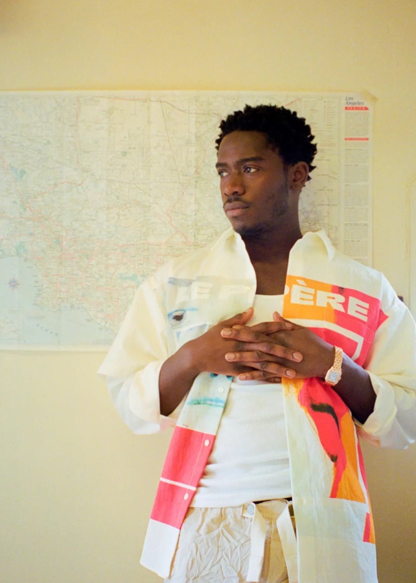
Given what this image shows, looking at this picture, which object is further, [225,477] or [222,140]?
[222,140]

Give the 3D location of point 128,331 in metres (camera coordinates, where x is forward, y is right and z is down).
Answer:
(1.58, -0.23, 0.12)

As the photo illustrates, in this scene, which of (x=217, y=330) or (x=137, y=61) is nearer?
(x=217, y=330)

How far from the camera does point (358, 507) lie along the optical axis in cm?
135

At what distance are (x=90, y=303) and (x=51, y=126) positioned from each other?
2.16ft

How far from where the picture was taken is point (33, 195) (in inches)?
77.3

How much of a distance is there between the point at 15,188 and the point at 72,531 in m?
1.24

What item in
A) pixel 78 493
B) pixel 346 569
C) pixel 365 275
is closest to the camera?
pixel 346 569

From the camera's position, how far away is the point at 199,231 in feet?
6.33

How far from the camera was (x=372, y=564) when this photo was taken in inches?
52.8

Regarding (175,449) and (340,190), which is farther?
(340,190)

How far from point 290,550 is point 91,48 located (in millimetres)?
1773

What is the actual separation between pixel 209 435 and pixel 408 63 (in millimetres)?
1493

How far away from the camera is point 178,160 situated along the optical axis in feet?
6.36

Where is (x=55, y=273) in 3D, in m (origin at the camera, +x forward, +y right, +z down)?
(1.95, -0.55, -0.07)

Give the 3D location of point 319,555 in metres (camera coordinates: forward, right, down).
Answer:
(1.26, 0.26, 0.62)

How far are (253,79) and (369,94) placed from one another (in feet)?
1.38

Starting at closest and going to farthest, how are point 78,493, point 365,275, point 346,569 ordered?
point 346,569, point 365,275, point 78,493

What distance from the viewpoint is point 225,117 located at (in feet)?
6.31

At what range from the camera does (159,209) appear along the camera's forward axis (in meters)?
1.93

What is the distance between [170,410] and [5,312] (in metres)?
0.83

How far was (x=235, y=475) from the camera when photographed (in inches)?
54.3

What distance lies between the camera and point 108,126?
1949mm
